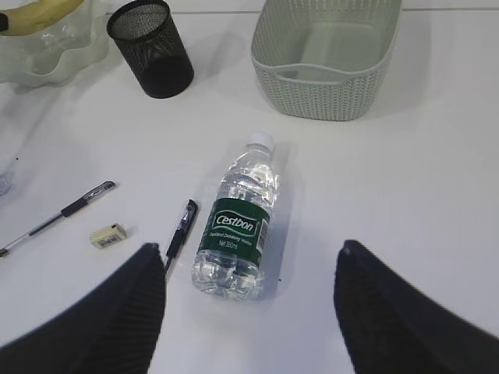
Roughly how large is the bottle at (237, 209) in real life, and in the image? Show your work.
True size ~ 16.0 cm
Opposite edges: (223, 297), (249, 143)
Apparent size = sqrt((249 - 223)**2 + (297 - 143)**2) = 156 px
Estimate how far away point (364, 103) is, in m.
0.427
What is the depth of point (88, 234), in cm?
44.6
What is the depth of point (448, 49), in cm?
49.0
